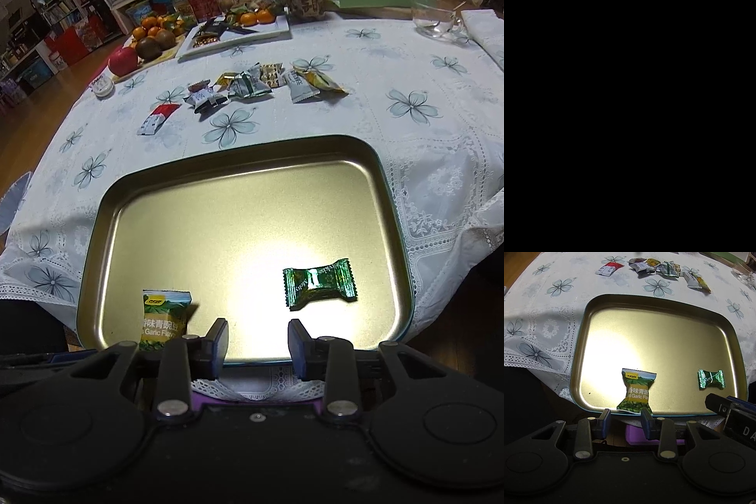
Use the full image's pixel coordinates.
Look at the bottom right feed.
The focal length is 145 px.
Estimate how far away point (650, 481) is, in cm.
4.4
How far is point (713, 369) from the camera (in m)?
0.242
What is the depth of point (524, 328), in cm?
28.9
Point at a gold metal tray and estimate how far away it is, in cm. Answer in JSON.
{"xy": [663, 309], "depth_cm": 26.3}
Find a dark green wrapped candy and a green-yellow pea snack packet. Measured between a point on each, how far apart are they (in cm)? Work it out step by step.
Dark green wrapped candy: at (711, 379), depth: about 22.3 cm
Green-yellow pea snack packet: at (636, 392), depth: about 20.1 cm
Difference in the image plane: about 13.5 cm
Depth difference = 22.3 - 20.1 = 2.2 cm
Distance = sqrt(difference in the image plane^2 + depth difference^2) = sqrt(13.5^2 + 2.2^2) = 13.7 cm
